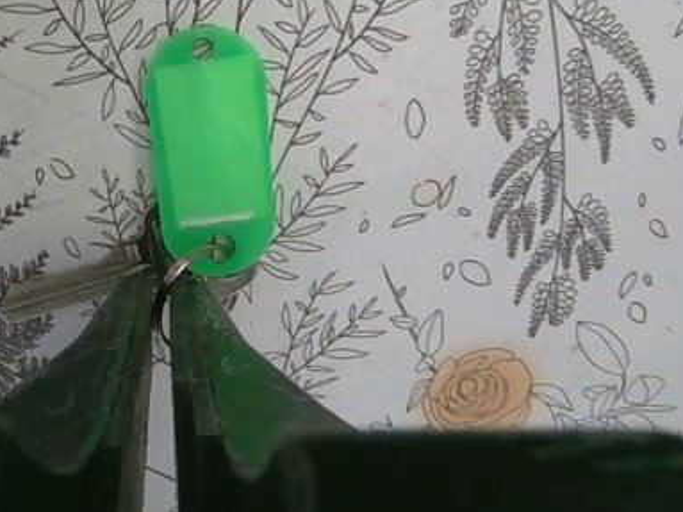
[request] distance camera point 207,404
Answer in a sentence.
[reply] Measured from the camera, point 207,404 is 86 millimeters away.
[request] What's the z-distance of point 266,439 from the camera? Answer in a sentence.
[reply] The range from the camera to point 266,439 is 75 millimeters.
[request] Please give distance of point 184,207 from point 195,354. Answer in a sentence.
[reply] In the real scene, point 184,207 and point 195,354 are separated by 39 millimeters, point to point.
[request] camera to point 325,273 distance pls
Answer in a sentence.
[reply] Relative to the camera, point 325,273 sits at a depth of 164 millimeters.
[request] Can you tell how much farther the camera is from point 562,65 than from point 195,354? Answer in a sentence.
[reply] Behind point 195,354, at a greater camera distance, sits point 562,65, by 53 millimeters.
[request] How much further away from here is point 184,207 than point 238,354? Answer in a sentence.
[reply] Point 184,207 is farther from the camera than point 238,354 by 31 millimeters.
